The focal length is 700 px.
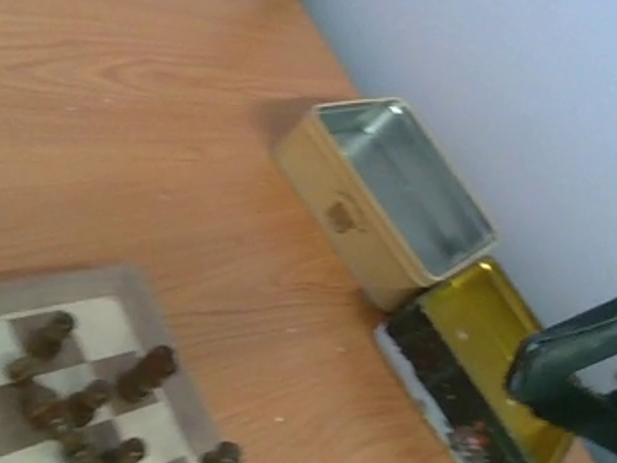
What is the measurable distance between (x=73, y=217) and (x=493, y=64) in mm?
527

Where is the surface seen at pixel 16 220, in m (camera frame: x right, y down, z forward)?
(-0.164, -0.006, 0.400)

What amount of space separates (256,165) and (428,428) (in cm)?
25.5

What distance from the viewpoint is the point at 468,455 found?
523mm

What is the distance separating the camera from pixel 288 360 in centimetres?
47.7

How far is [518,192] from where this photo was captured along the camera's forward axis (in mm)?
773

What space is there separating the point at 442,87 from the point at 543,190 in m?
0.171

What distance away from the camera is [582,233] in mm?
735

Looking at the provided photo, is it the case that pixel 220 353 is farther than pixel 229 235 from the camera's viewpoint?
No

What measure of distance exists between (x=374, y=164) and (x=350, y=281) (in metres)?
0.192

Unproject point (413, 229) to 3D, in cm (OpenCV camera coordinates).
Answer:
(10.8, -0.1, 70.2)

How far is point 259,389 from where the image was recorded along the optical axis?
444 millimetres

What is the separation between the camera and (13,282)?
13.58 inches

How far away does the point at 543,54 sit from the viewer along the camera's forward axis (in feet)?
2.442

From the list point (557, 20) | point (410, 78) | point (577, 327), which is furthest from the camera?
point (410, 78)

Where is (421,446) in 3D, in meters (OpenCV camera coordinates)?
(0.086, 0.163, 0.517)

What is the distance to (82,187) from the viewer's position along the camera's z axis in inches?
17.57

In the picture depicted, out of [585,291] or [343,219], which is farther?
[585,291]

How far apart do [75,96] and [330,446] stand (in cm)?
29.5

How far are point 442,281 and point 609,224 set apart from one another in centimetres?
25.9

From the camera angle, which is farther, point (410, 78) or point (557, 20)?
point (410, 78)

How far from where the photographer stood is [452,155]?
81.7 cm

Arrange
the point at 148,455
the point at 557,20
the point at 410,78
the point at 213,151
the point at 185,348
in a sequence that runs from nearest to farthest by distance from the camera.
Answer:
1. the point at 148,455
2. the point at 185,348
3. the point at 213,151
4. the point at 557,20
5. the point at 410,78
